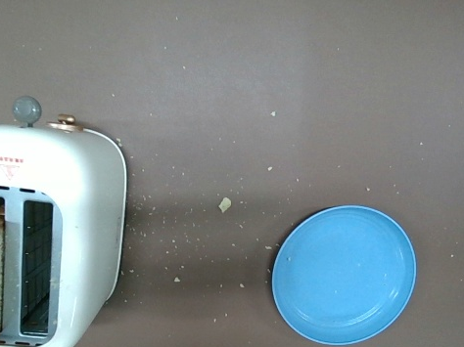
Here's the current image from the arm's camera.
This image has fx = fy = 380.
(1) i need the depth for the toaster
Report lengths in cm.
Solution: 32.9 cm.
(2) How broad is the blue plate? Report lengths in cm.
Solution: 20.1 cm.
